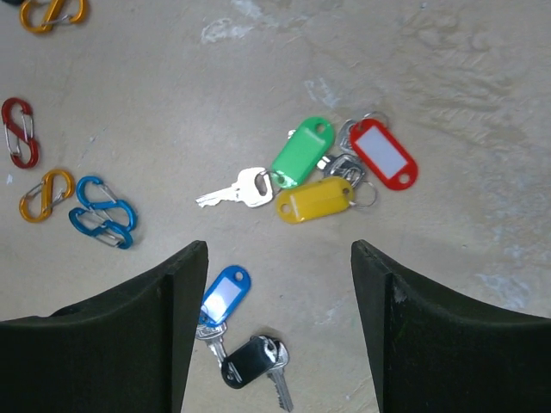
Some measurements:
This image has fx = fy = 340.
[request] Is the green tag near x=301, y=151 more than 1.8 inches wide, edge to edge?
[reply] No.
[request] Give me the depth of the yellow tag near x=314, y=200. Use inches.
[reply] 8.2 inches.
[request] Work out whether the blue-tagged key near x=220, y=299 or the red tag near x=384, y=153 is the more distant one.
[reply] The blue-tagged key.
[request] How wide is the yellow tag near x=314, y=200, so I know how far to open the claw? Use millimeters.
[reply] 22 millimeters.
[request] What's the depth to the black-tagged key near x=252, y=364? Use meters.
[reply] 0.225 meters.
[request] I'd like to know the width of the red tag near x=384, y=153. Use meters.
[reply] 0.022 meters.
